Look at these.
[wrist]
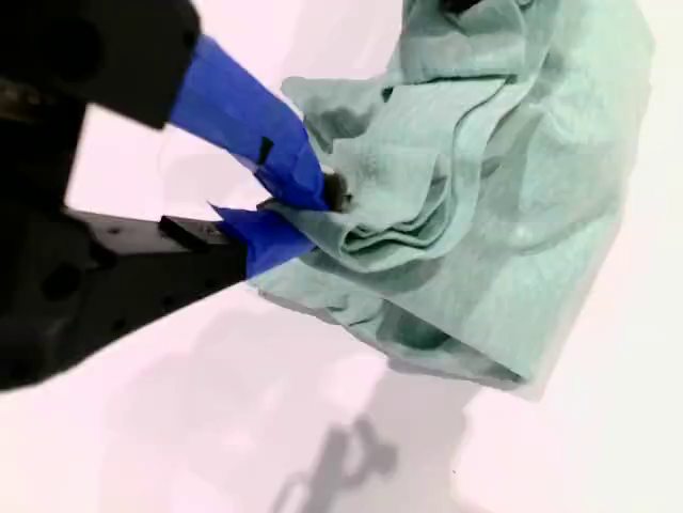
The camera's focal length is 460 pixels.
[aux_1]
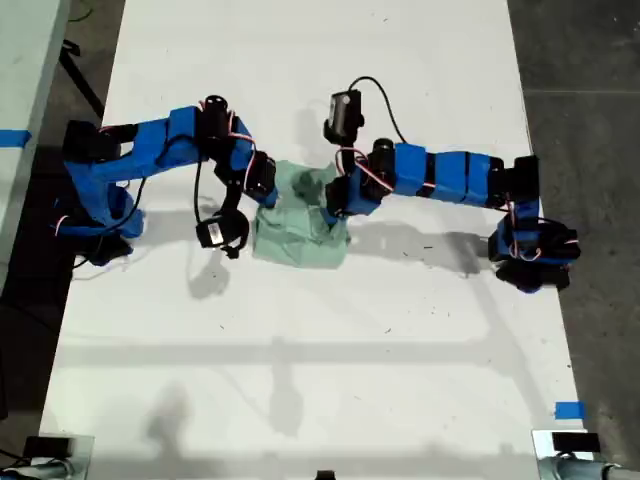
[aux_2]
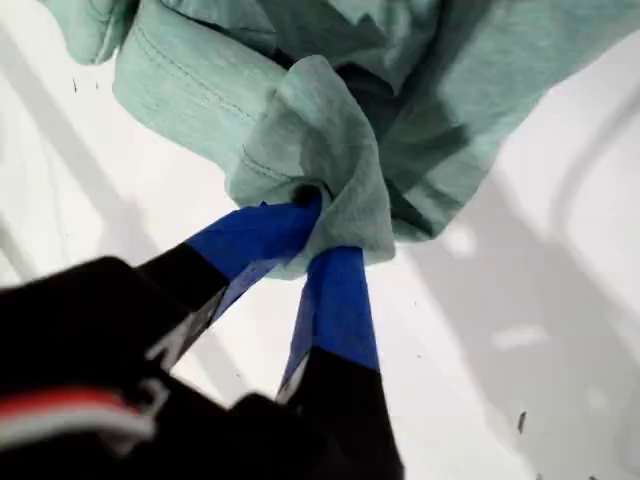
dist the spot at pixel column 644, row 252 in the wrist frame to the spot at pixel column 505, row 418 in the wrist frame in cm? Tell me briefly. Approximately 7.0 centimetres.
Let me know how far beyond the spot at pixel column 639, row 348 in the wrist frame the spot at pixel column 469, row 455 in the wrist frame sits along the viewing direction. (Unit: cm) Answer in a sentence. My estimate is 2.4 centimetres.
